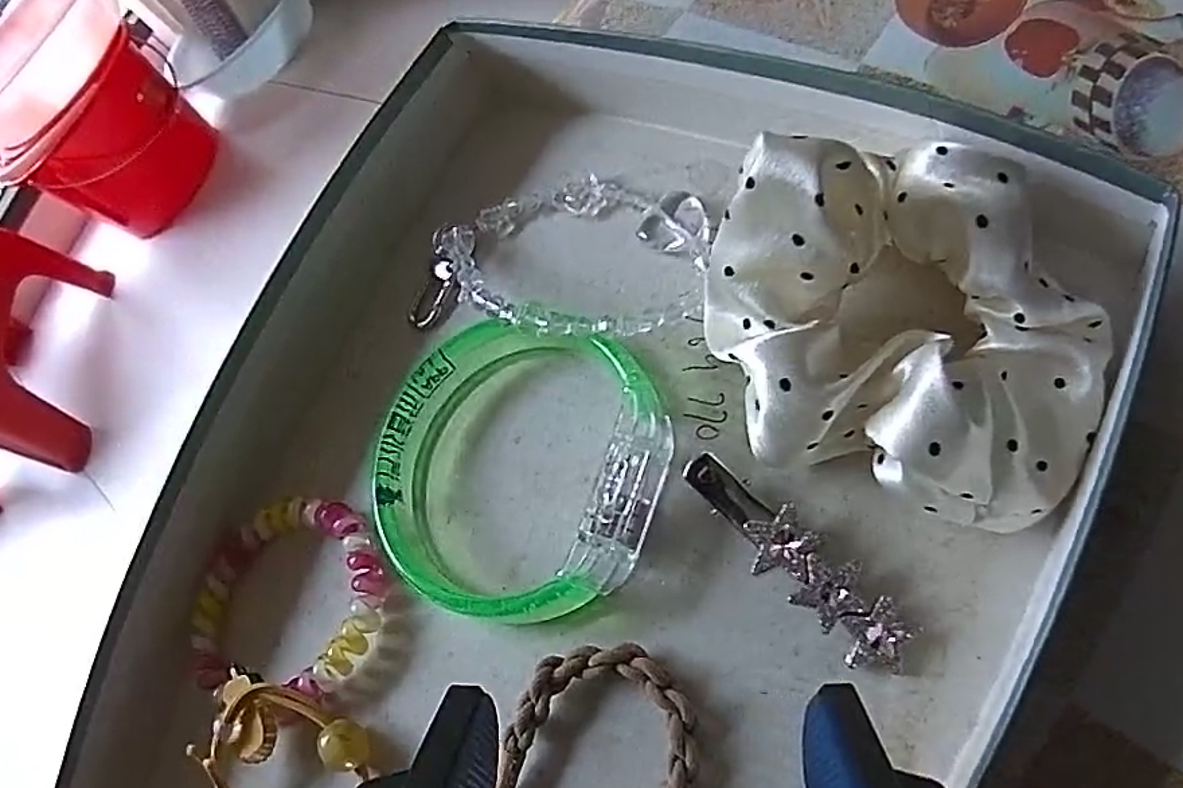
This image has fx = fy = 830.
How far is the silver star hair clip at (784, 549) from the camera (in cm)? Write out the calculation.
Real span ≈ 6.3 cm
Endpoints: (691, 460), (901, 661)
Span in the image = √((901 - 691)² + (661 - 460)²) = 291 px
Distance = focal length × real span / span in the image = 830 × 6.3 / 291 = 18.0 cm
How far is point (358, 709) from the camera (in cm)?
20.4
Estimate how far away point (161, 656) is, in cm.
21.8
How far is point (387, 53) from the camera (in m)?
1.154
